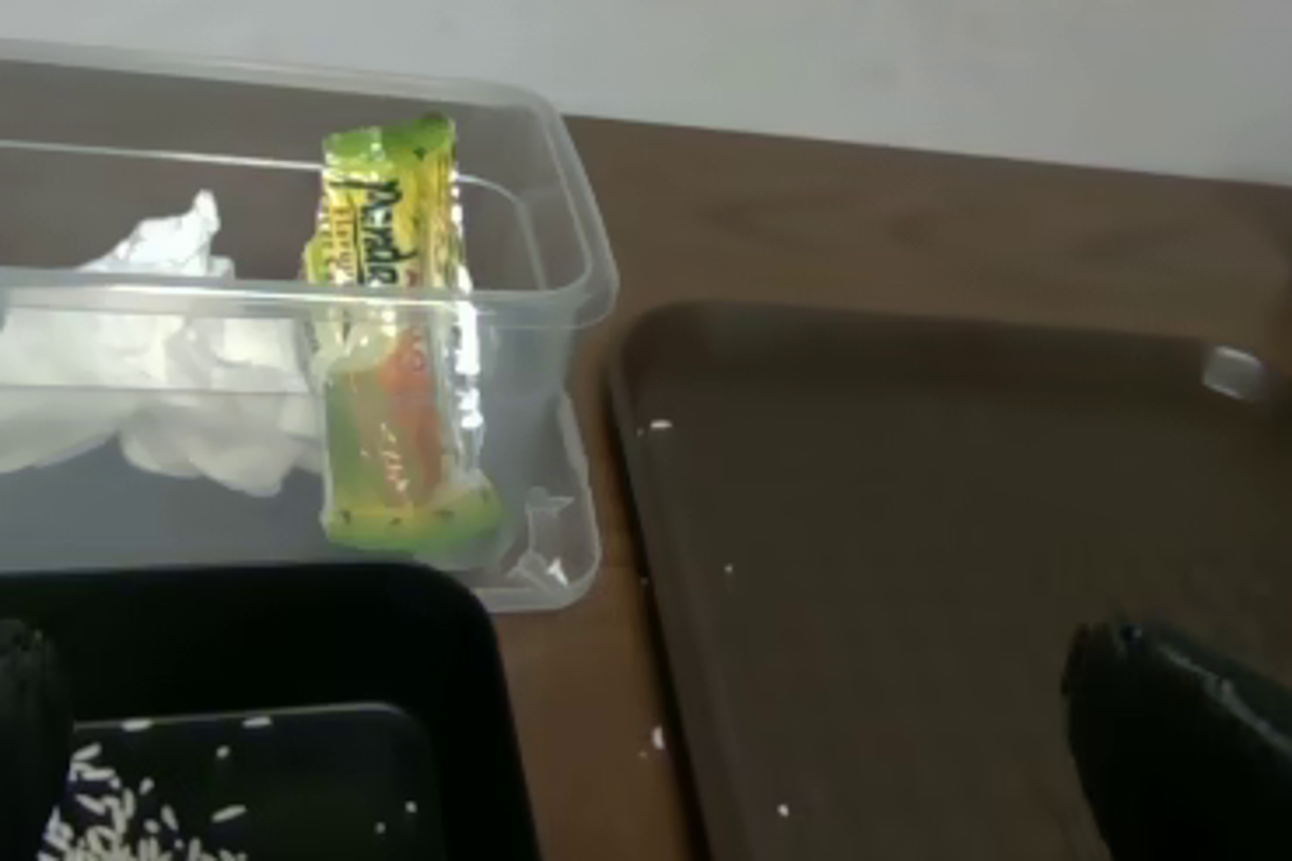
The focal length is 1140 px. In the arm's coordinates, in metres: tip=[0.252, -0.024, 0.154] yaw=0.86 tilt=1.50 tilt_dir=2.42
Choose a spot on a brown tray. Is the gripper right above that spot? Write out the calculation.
Brown tray: at (929, 488)
Going straight down, the gripper lands: below the image
Gap right in the image: about 0.154 m
Gap up in the image: about 0.233 m
Image right, in the arm's axes = (cos(yaw), sin(yaw)) = (cos(0.86), sin(0.86)) = (0.652, 0.758)
Image up, in the arm's axes = (-sin(yaw), cos(yaw)) = (-0.758, 0.652)
Move = gap right * image right + gap up * image up = 0.154 * (0.652, 0.758) + 0.233 * (-0.758, 0.652) = (-0.076, 0.269) m
Target = tip + move = (0.252, -0.024) + (-0.076, 0.269) = (0.176, 0.245) m
Distance to move = sqrt((-0.076)^2 + 0.269^2) = 0.280 m
Lined up (within 0.02 m)? 0.280 >= 0.02, so no
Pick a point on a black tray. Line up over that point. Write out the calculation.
Black tray: at (292, 687)
Going straight down, the gripper lands: below the image
Gap right in the image: about -0.039 m
Gap up in the image: about 0.122 m
Image right, in the arm's axes = (cos(yaw), sin(yaw)) = (cos(0.86), sin(0.86)) = (0.652, 0.758)
Image up, in the arm's axes = (-sin(yaw), cos(yaw)) = (-0.758, 0.652)
Move = gap right * image right + gap up * image up = -0.039 * (0.652, 0.758) + 0.122 * (-0.758, 0.652) = (-0.118, 0.050) m
Target = tip + move = (0.252, -0.024) + (-0.118, 0.050) = (0.134, 0.026) m
Distance to move = sqrt((-0.118)^2 + 0.050^2) = 0.128 m
Lined up before the move (within 0.02 m)? 0.128 >= 0.02, so no
